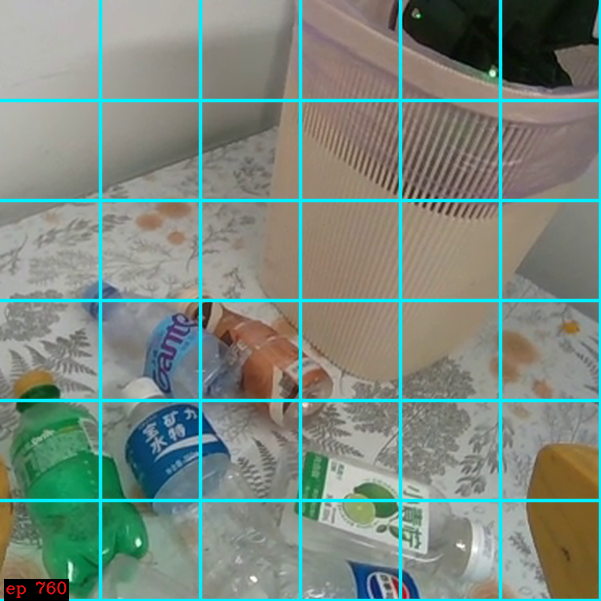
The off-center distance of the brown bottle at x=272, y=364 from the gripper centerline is 0.007 m right.
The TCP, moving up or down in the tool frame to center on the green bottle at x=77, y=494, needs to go 0.243 m down.
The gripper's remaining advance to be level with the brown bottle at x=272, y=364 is 0.344 m.
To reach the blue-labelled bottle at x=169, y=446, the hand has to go left.
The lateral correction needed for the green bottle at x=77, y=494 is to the left.
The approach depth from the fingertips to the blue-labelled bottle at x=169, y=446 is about 0.257 m.
